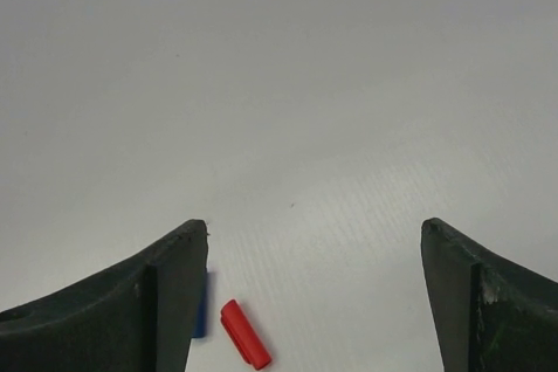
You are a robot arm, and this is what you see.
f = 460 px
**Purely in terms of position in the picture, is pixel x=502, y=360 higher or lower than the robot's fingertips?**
In the picture, pixel x=502, y=360 appears lower than the robot's fingertips.

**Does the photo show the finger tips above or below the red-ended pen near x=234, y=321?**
In the photo, the finger tips are above the red-ended pen near x=234, y=321.

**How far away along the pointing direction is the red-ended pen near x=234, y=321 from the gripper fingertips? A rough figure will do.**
It's 22 mm.

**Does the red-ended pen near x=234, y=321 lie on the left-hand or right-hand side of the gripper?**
Left!

